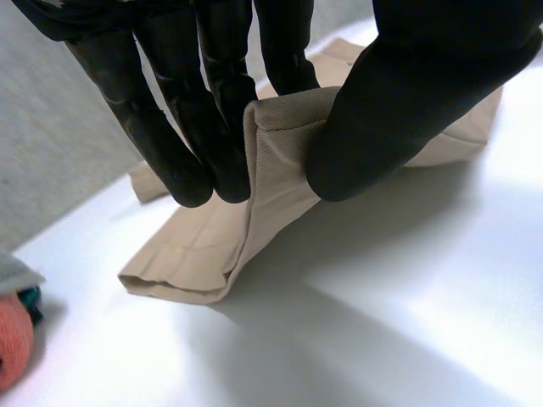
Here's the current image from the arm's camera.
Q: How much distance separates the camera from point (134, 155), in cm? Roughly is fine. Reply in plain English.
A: About 66 centimeters from the camera.
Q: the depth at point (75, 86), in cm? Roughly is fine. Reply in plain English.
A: Roughly 57 centimeters from the viewpoint.
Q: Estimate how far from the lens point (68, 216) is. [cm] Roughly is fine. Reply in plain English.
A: About 60 centimeters.
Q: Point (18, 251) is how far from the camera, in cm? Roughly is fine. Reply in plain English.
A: Its depth is about 56 centimeters.
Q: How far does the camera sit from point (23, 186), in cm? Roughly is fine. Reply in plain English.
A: Roughly 56 centimeters.
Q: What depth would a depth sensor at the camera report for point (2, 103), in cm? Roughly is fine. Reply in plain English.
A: Its depth is about 52 centimeters.
